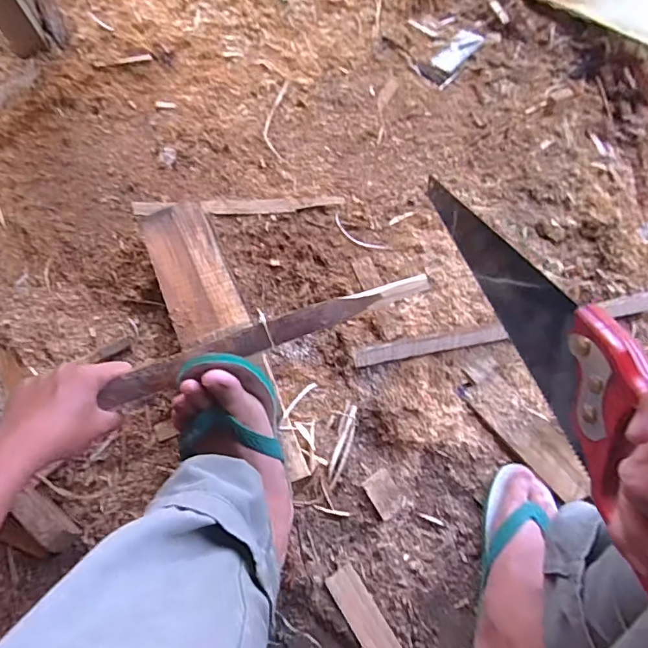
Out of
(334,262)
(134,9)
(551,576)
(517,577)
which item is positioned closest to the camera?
(551,576)

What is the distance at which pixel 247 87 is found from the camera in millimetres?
787

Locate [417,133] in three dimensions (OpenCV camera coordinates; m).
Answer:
(0.151, -0.308, 0.770)

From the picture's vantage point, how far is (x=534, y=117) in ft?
2.463

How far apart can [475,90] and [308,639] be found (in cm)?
84.7

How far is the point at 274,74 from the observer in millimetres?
791

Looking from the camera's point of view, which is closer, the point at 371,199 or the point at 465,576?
the point at 465,576

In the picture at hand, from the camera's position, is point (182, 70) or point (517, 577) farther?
point (182, 70)

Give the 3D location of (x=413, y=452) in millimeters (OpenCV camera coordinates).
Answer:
(120, 174, 644)

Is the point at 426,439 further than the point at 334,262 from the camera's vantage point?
No

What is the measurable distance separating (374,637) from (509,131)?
739 millimetres

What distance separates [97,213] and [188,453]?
1.461 feet

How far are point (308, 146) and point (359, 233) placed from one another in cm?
17.5

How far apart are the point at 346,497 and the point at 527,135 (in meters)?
0.607

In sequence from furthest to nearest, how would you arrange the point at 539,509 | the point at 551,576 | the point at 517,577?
1. the point at 539,509
2. the point at 517,577
3. the point at 551,576

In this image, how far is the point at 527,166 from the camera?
72.9 centimetres

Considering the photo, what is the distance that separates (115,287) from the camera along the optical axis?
2.303 feet

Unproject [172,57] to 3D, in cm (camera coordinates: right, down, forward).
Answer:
(-25.0, -43.8, 78.3)

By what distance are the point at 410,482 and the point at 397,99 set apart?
1.977 feet

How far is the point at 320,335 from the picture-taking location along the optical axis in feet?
2.206

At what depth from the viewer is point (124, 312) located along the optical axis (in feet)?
2.272

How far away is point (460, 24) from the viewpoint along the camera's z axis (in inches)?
33.05

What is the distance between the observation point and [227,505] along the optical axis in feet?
1.180
